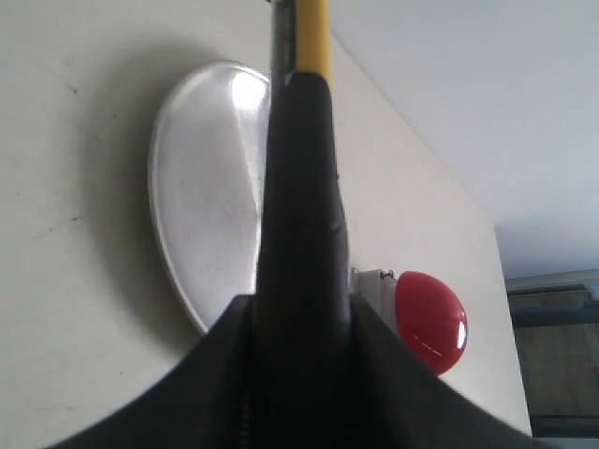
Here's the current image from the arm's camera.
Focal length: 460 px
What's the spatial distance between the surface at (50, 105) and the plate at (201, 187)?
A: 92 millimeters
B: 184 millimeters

A

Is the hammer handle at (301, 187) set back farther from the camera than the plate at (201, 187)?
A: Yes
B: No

B

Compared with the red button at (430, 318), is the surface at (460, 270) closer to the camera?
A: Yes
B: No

B

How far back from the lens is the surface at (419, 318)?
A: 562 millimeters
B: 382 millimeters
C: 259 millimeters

B

